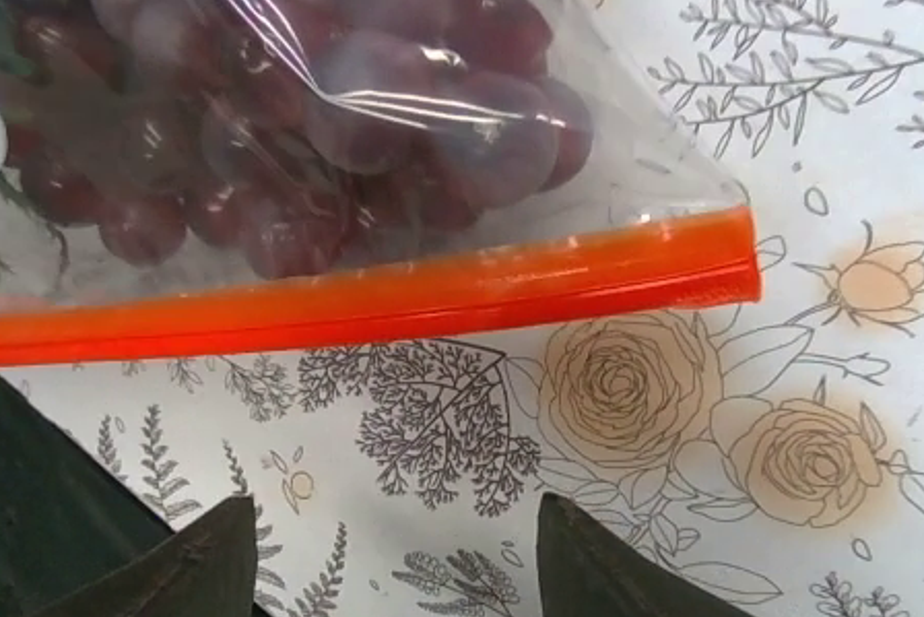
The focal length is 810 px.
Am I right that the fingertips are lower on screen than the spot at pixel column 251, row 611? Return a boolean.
False.
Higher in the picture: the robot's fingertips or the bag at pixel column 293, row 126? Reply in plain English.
The bag at pixel column 293, row 126 is higher in the picture.
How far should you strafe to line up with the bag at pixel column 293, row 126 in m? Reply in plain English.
0.016m left.
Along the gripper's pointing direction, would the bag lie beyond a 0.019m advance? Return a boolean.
True
